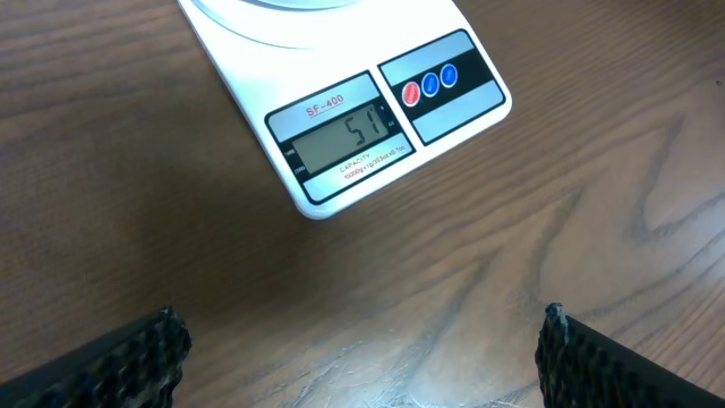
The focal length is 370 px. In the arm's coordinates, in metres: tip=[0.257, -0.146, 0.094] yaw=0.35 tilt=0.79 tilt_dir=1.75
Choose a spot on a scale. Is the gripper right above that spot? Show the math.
Scale: pixel (364, 79)
Where the gripper would land: (330, 330)
Gap right in the picture ≈ 0.011 m
Gap up in the picture ≈ 0.135 m
Picture right, in the arm's axes = (cos(yaw), sin(yaw)) = (cos(0.35), sin(0.35)) = (0.939, 0.343)
Picture up, in the arm's axes = (-sin(yaw), cos(yaw)) = (-0.343, 0.939)
Move = gap right × picture right + gap up × picture up = 0.011 × (0.939, 0.343) + 0.135 × (-0.343, 0.939) = (-0.036, 0.131) m
Goal = tip + move = (0.257, -0.146) + (-0.036, 0.131) = (0.221, -0.015) m
Length of the move = √((-0.036)² + 0.131²) = 0.136 m
Lined up (within 0.02 m)? 0.136 ≥ 0.02, so no
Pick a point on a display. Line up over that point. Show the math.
Display: pixel (358, 128)
Where the gripper would land: (330, 330)
Gap right in the picture ≈ 0.009 m
Gap up in the picture ≈ 0.106 m
Picture right, in the arm's axes = (cos(yaw), sin(yaw)) = (cos(0.35), sin(0.35)) = (0.939, 0.343)
Picture up, in the arm's axes = (-sin(yaw), cos(yaw)) = (-0.343, 0.939)
Move = gap right × picture right + gap up × picture up = 0.009 × (0.939, 0.343) + 0.106 × (-0.343, 0.939) = (-0.028, 0.103) m
Goal = tip + move = (0.257, -0.146) + (-0.028, 0.103) = (0.229, -0.043) m
Length of the move = √((-0.028)² + 0.103²) = 0.107 m
Lined up already (within 0.02 m)? 0.107 ≥ 0.02, so no
